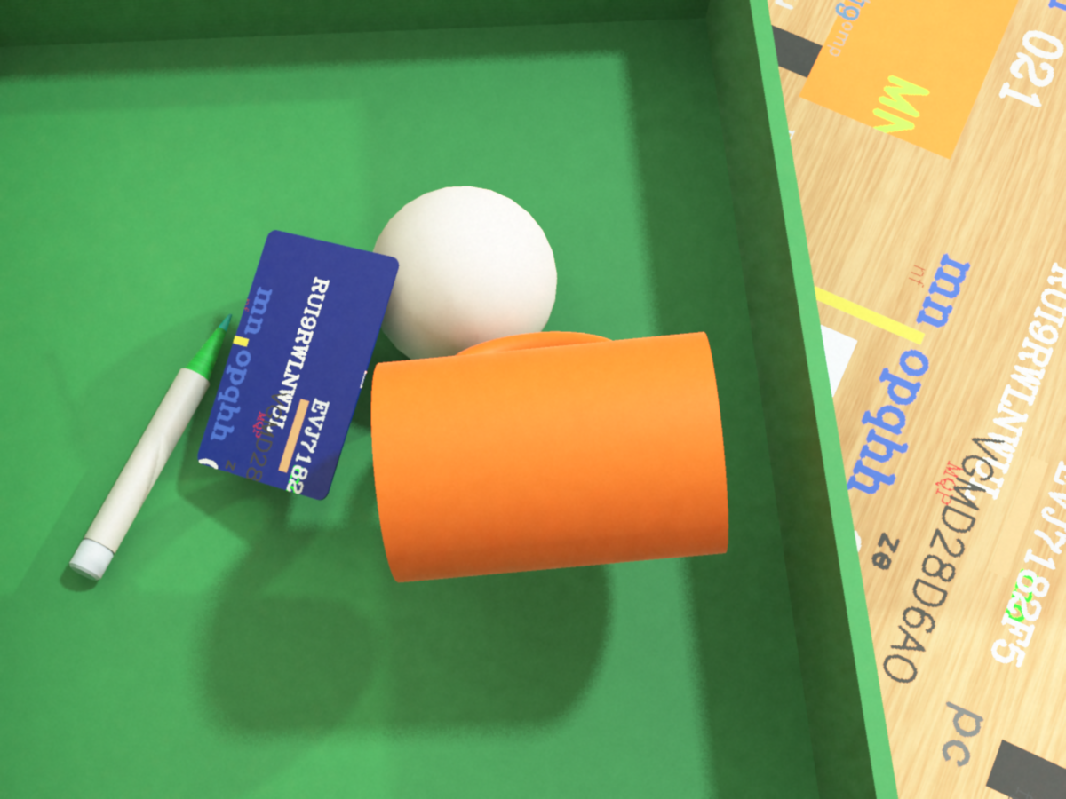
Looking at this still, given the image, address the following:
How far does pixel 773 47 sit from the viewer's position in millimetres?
559

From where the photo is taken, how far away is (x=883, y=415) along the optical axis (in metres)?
0.588

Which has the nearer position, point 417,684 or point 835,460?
point 835,460

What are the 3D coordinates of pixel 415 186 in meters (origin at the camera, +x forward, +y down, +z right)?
(0.613, -0.083, -0.046)

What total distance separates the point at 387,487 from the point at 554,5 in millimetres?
263

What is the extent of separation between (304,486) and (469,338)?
7.5 centimetres

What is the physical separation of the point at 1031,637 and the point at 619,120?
25.2cm

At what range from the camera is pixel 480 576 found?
0.555 meters

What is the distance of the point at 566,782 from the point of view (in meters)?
0.529

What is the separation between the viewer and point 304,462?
1.751 ft

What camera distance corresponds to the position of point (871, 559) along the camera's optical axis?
567 millimetres

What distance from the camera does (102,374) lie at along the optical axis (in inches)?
22.75

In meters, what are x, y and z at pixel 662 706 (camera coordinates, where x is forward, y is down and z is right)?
(0.540, 0.105, 0.044)

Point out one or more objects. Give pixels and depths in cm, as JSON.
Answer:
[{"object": "ball", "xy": [465, 272], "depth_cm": 52.9}, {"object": "card", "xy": [298, 363], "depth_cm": 54.2}]

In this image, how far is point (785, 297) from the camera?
1.764 feet

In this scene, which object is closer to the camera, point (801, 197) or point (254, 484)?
point (254, 484)

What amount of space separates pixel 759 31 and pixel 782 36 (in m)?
0.095

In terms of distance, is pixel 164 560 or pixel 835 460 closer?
pixel 835 460
